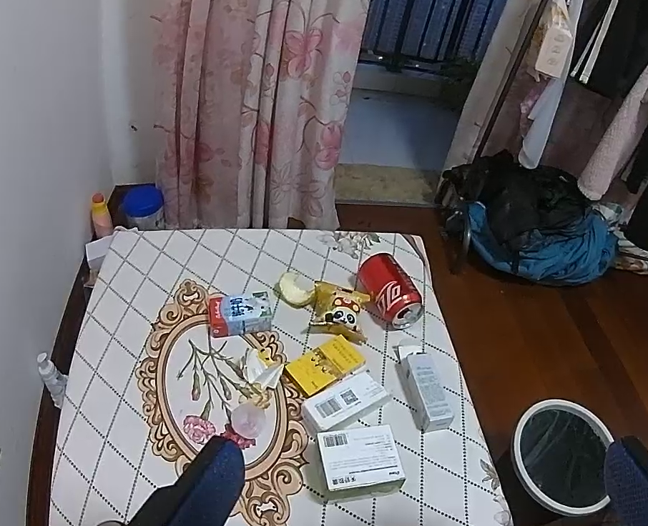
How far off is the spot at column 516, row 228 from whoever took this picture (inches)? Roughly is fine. 50 in
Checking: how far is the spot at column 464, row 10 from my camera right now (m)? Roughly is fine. 2.43 m
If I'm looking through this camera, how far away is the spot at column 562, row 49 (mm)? 999 mm
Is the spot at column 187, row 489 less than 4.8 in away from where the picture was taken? yep
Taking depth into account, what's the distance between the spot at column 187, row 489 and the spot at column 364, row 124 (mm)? 2309 mm
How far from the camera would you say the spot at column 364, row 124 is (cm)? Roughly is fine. 225 cm
